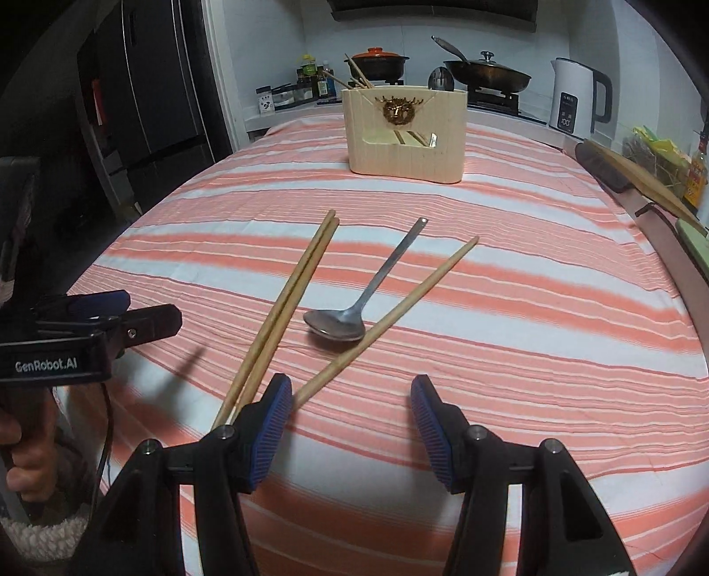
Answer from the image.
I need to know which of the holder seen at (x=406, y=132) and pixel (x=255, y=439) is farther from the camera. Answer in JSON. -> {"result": "holder seen at (x=406, y=132)"}
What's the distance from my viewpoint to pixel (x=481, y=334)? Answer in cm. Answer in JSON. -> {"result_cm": 15.9}
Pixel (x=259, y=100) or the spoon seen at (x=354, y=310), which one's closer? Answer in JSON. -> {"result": "spoon seen at (x=354, y=310)"}
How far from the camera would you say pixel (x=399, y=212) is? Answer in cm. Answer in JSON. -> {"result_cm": 26.6}
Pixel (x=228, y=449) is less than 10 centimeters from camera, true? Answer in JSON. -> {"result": true}
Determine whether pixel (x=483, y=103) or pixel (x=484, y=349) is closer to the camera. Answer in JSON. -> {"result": "pixel (x=484, y=349)"}
